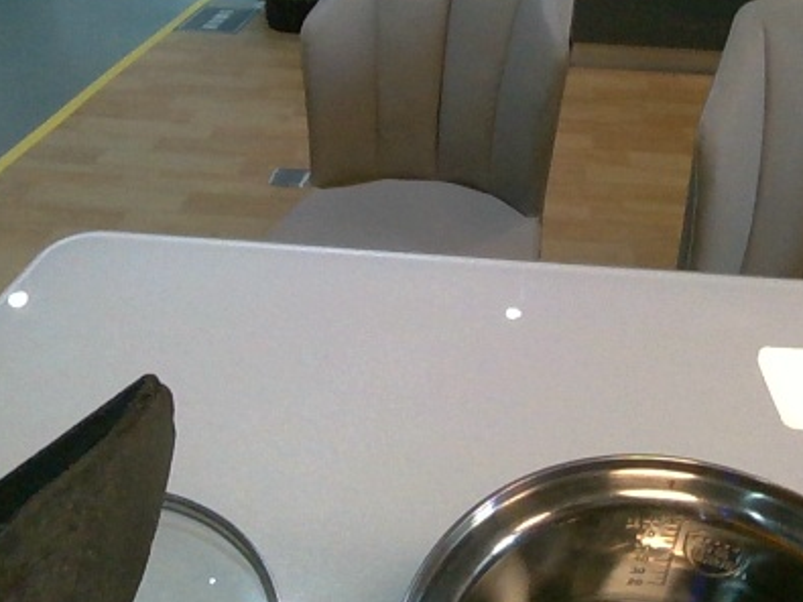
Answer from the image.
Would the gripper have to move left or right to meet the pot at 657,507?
right
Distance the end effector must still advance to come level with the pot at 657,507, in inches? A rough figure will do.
7
